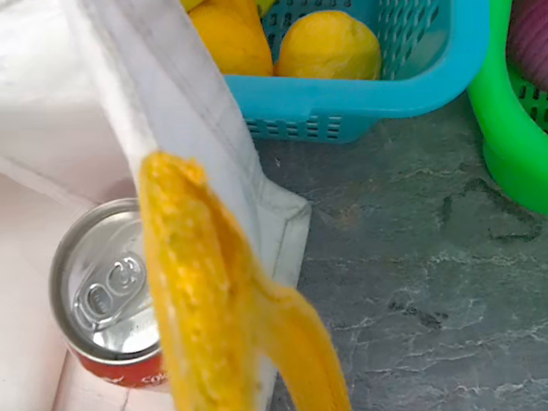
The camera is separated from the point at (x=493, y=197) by 30.1 centimeters.
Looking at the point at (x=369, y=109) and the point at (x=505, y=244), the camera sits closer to the point at (x=369, y=109).
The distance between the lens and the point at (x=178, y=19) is 10.3 centimeters.
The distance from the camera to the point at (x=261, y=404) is 8.4 centimeters.
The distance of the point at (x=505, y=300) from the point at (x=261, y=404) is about 23.1 centimeters.
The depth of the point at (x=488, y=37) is 21.1 centimeters.
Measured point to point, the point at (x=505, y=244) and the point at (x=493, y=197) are 2.5 centimeters apart.
